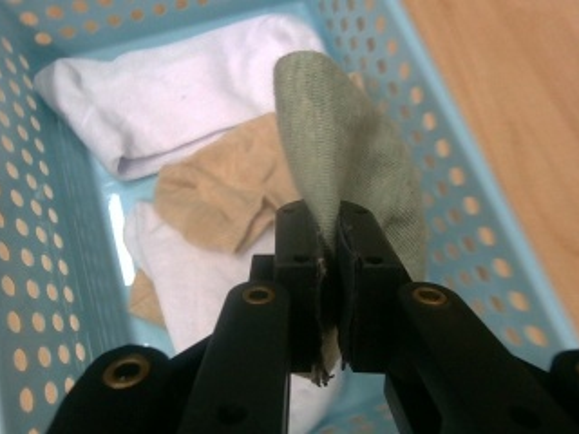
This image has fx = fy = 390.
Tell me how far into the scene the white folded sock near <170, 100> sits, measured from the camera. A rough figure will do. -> ~25 cm
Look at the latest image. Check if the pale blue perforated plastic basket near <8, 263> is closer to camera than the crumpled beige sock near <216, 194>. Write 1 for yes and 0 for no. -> 1
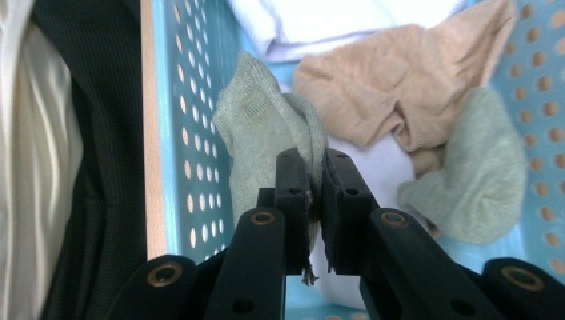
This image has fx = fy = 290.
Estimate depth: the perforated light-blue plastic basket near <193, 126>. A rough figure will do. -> ~14 cm
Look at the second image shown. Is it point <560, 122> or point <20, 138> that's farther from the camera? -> point <20, 138>
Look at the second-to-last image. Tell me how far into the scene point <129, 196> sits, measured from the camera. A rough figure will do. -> ~24 cm
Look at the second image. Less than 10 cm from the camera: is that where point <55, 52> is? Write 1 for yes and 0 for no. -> 0
